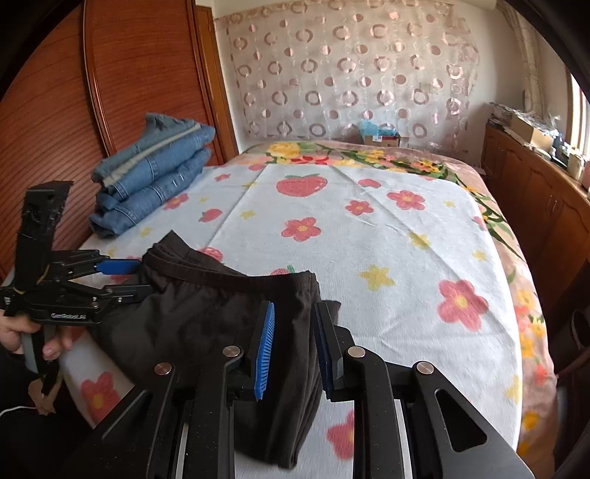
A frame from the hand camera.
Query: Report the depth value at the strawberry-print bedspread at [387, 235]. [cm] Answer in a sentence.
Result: The strawberry-print bedspread at [387, 235] sits about 24.7 cm away.
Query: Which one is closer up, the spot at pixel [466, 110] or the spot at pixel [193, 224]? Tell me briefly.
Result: the spot at pixel [193, 224]
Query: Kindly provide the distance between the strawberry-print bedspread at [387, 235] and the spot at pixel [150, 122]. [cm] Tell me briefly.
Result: Approximately 50.2 cm.
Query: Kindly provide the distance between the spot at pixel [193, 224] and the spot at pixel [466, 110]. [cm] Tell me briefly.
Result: approx 211.6 cm
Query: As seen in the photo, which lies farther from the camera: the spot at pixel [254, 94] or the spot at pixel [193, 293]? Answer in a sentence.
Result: The spot at pixel [254, 94] is further.
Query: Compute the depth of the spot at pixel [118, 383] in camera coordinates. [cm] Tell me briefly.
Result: About 13.3 cm from the camera.
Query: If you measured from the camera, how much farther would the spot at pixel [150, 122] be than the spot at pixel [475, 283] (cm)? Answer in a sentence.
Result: It's 18.6 cm farther away.
